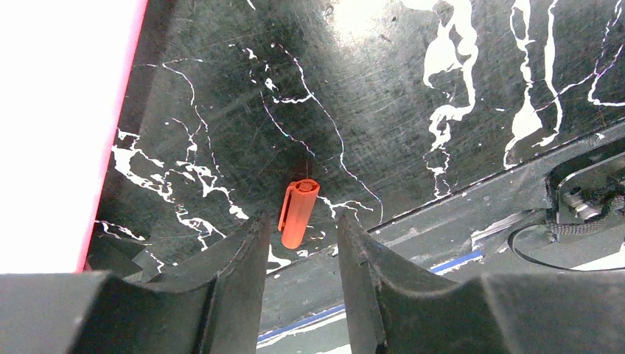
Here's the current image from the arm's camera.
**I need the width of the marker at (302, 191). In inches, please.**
0.6

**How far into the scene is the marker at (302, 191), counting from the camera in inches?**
6.0

